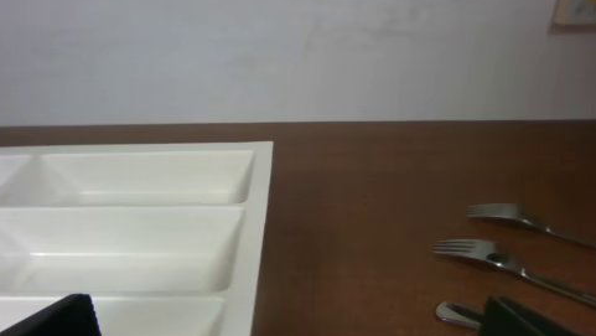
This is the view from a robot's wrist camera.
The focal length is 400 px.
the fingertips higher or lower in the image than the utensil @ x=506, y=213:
lower
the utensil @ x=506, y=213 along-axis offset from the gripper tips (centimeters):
26.4
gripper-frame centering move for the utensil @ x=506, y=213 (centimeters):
right: 21.4 and down: 13.1
